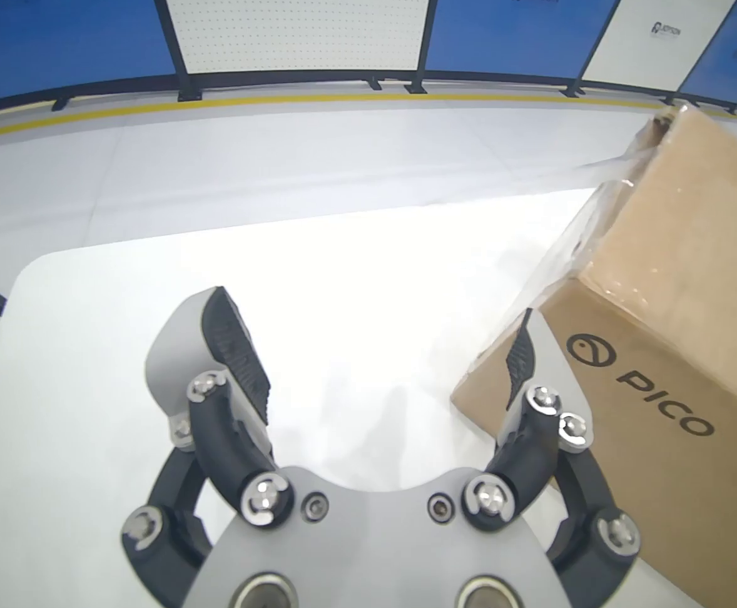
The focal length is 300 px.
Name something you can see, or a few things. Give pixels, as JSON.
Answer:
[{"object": "box wall", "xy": [652, 354]}]

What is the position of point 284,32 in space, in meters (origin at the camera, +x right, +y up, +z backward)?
(-0.494, 1.573, -1.631)

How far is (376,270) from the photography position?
309 mm

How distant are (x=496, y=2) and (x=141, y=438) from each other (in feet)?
9.217

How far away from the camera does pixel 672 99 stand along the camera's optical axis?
8.772 ft

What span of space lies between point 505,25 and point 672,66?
80.19 inches

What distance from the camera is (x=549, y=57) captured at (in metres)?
2.161

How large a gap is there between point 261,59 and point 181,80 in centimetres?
48.1

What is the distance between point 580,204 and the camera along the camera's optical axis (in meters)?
0.395

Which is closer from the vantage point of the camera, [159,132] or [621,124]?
[159,132]

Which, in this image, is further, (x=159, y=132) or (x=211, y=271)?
(x=159, y=132)

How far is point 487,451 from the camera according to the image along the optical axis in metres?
0.224

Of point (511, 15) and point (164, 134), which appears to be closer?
point (164, 134)

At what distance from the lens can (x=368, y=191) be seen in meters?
1.414

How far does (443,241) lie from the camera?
13.28 inches

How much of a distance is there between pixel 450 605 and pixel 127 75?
2.439m

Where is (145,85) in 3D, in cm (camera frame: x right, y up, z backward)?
(-128.7, 125.4, -162.3)

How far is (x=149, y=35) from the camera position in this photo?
145.2 cm
